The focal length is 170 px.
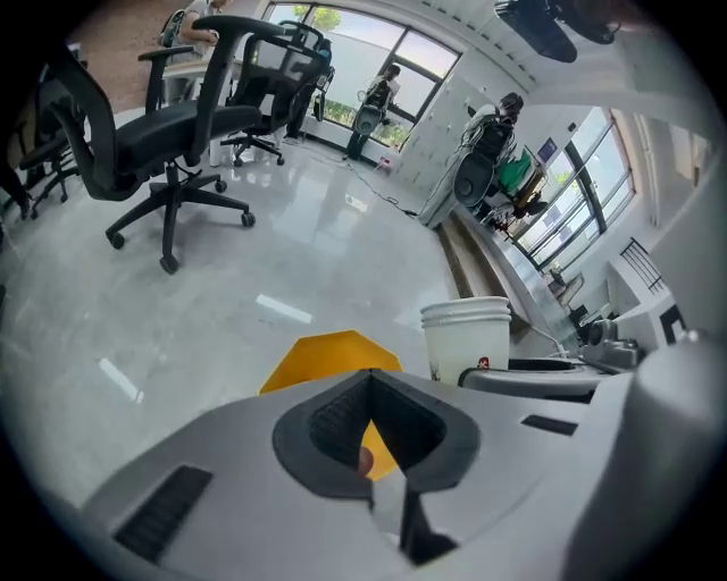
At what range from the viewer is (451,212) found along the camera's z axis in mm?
2152

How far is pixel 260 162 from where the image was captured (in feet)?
3.648

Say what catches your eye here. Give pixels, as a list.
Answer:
- yellow octagonal trash bin (332, 365)

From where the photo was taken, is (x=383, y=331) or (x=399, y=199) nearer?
(x=383, y=331)

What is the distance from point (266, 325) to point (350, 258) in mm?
507

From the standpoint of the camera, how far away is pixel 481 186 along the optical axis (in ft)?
3.890

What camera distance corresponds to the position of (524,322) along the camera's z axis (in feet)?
3.319

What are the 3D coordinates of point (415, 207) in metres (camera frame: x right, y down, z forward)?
(0.613, -1.009, 1.987)

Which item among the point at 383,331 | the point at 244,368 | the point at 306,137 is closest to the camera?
the point at 244,368

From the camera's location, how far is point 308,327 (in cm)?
54.3

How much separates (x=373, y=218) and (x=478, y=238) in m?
1.332

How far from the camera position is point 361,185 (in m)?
1.647

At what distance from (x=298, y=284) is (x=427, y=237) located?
51.10 inches

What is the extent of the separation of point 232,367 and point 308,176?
1.478 m

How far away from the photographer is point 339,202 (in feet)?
3.877

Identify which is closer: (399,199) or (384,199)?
(384,199)

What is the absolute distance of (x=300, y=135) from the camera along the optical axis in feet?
7.112

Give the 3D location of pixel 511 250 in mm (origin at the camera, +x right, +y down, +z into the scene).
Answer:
(3160, -811, 3024)
